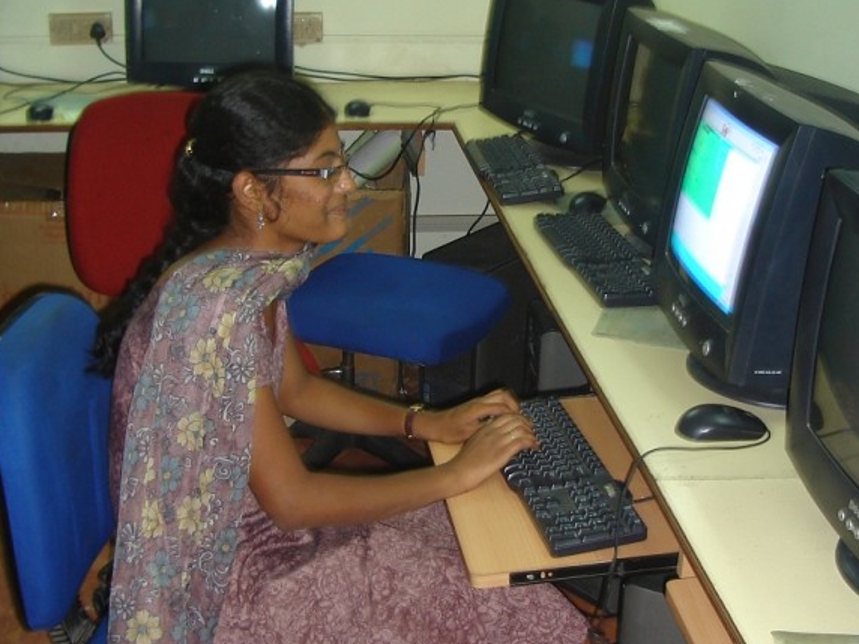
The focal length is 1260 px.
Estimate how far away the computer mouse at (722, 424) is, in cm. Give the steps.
Edges: (675, 428), (768, 428)
True size ≈ 12.8 cm
Apparent size = 768 − 675 = 93 px
Depth = focal length × true size / apparent size = 1260 × 12.8 / 93 = 173.4 cm
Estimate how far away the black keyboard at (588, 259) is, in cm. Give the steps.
Edges: (563, 212), (649, 305)
True size ≈ 23.8 cm
Apparent size = √((649 − 563)² + (305 − 212)²) = 127 px
Depth = focal length × true size / apparent size = 1260 × 23.8 / 127 = 236.1 cm
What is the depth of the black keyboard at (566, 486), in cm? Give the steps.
Edges: (526, 400), (617, 547)
True size ≈ 23.3 cm
Apparent size = √((617 − 526)² + (547 − 400)²) = 173 px
Depth = focal length × true size / apparent size = 1260 × 23.3 / 173 = 169.7 cm
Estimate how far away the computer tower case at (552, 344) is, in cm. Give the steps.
Edges: (540, 302), (546, 394)
True size ≈ 19.6 cm
Apparent size = √((546 − 540)² + (394 − 302)²) = 92 px
Depth = focal length × true size / apparent size = 1260 × 19.6 / 92 = 268.4 cm
